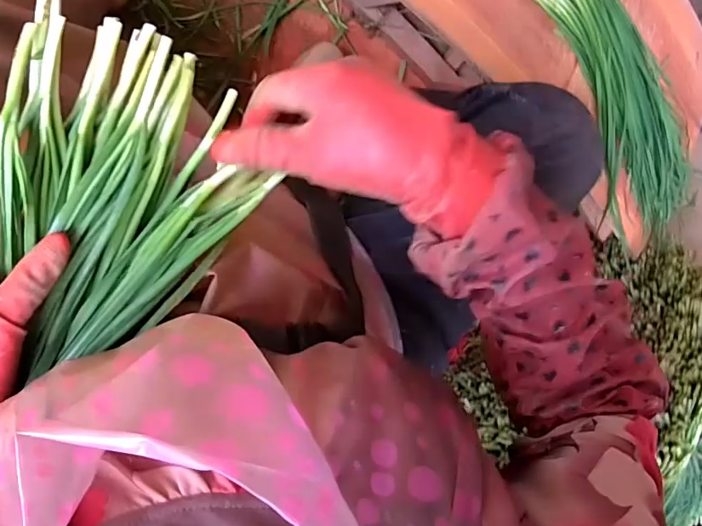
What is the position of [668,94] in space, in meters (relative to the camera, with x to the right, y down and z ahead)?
(0.511, -0.239, 0.669)

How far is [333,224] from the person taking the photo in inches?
17.33

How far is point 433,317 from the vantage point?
467mm

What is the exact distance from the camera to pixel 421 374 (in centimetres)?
28.0

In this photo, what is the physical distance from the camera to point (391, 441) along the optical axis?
0.749 feet

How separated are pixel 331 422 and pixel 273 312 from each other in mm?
126

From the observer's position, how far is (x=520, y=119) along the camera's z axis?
44.7 centimetres

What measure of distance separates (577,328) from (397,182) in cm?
14.9

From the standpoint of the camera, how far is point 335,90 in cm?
25.4

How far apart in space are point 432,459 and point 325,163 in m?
0.153

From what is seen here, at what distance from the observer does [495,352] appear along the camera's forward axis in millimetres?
350

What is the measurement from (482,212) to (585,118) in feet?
0.864

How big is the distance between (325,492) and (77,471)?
92 mm

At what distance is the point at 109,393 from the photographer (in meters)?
0.168

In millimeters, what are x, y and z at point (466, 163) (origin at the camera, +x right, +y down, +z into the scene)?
(61, -49, 260)

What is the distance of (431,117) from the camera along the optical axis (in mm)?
257

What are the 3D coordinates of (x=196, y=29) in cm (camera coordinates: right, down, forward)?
(-19.8, -32.7, 65.1)
